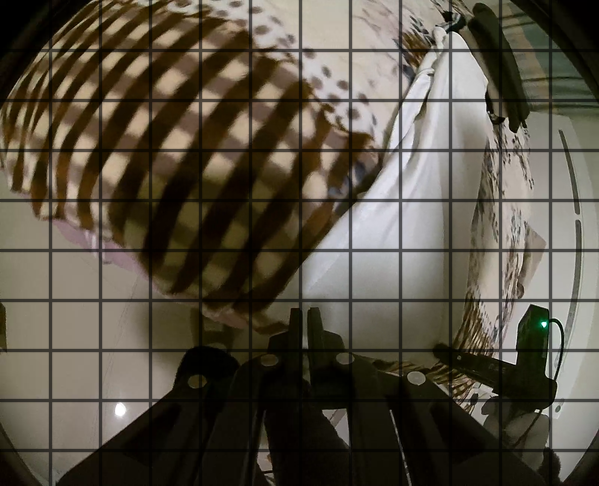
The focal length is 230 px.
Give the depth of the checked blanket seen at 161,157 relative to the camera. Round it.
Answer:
roughly 4 inches
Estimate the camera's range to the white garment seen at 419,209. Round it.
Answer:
roughly 8 inches
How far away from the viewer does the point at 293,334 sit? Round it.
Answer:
roughly 4 inches
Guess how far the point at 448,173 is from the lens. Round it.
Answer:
roughly 9 inches
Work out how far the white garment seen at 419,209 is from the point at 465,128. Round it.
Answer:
roughly 8 inches
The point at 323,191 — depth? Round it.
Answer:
roughly 6 inches
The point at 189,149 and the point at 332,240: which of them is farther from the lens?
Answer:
the point at 332,240
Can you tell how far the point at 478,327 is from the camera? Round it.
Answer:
roughly 14 inches
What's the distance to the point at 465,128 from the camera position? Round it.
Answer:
roughly 10 inches
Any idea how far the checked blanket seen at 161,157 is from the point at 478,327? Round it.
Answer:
roughly 22 inches
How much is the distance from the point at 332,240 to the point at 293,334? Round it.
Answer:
roughly 3 inches
